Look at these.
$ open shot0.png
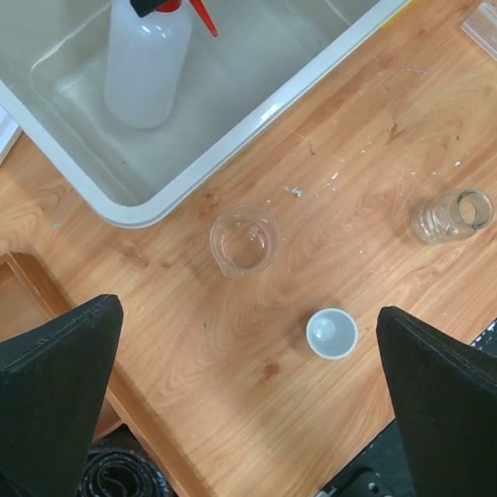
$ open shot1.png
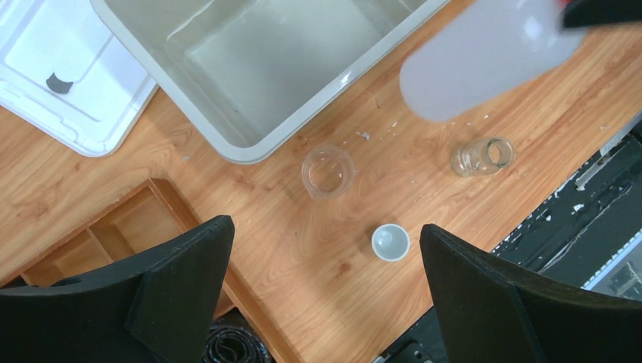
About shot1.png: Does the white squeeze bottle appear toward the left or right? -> Right
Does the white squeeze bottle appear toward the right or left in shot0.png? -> Left
